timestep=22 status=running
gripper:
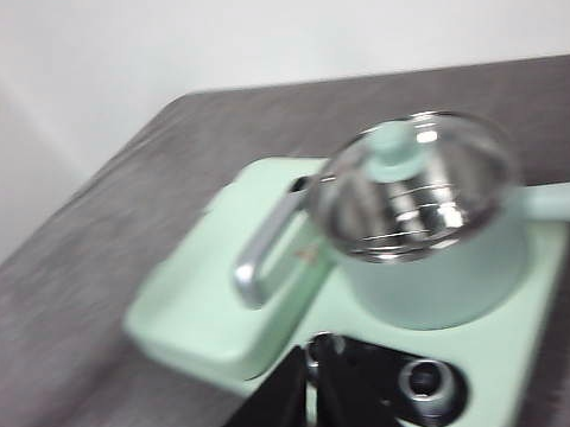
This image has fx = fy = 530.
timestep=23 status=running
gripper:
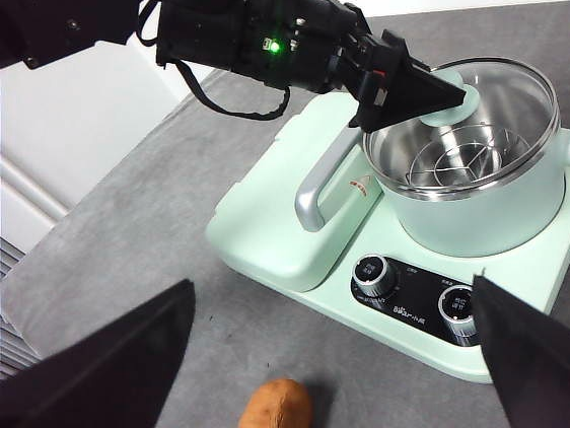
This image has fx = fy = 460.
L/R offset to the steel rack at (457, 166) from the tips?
Right by 11.3 centimeters
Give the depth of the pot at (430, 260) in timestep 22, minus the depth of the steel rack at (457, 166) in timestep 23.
-6.6 centimeters
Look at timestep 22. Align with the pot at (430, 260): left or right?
Right
